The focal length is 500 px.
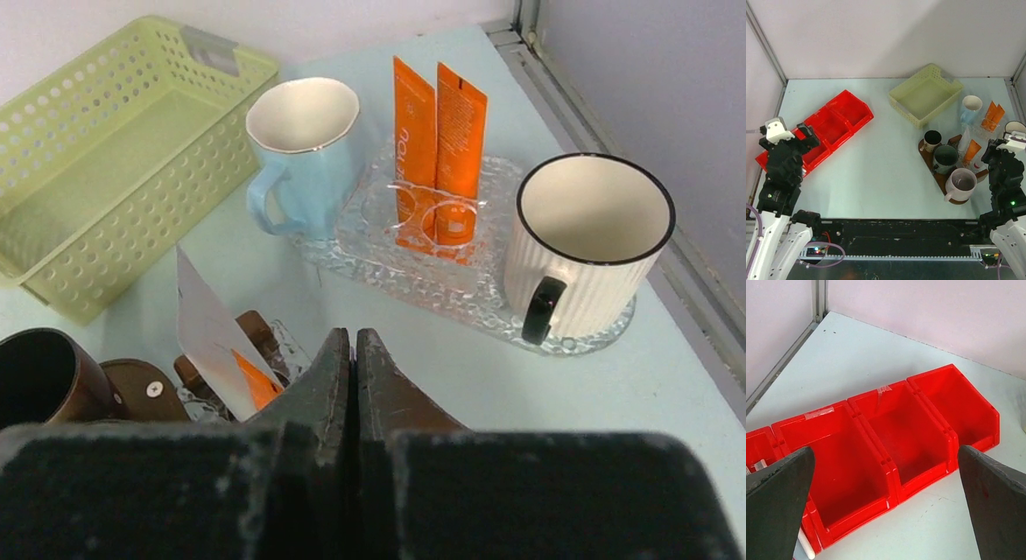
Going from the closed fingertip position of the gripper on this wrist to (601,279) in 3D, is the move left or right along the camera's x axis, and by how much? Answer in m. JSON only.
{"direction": "right", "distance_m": 0.134}

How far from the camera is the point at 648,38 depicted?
17.62 inches

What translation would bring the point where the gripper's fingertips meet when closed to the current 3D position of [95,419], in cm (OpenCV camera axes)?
(-14.5, 5.8, 11.6)

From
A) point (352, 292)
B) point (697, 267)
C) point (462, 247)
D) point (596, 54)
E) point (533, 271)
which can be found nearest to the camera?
point (533, 271)

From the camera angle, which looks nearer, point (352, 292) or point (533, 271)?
point (533, 271)

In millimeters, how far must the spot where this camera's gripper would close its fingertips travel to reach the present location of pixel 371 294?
249

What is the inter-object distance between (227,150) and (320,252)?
0.12m

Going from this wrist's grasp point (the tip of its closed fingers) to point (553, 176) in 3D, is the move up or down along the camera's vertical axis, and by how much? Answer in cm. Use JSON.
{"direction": "up", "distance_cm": 8.3}

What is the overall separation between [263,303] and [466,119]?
211mm

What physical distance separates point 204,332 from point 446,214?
0.692ft

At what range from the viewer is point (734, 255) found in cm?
40.7

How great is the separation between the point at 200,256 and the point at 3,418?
7.93 inches

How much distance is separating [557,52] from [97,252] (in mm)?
540

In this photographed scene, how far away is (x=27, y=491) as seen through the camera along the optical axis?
0.03 meters

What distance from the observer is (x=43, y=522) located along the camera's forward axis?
0.03 m

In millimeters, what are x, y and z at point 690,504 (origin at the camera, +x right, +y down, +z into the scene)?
(20, 14, 33)

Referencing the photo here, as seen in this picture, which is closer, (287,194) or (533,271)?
(533,271)

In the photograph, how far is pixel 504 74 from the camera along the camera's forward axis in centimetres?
54.0

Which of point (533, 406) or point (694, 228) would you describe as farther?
point (694, 228)

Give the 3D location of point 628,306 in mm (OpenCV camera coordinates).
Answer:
(183, 19, 367)

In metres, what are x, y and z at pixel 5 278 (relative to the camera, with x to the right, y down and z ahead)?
(-0.254, -0.001, 0.334)

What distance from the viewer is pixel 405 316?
1.260ft

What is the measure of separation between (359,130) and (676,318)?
0.885 ft

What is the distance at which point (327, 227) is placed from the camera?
396mm

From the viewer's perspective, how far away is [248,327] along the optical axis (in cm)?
30.1

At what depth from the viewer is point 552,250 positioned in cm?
28.4

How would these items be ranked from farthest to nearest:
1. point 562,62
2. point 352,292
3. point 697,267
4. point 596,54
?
1. point 562,62
2. point 596,54
3. point 697,267
4. point 352,292
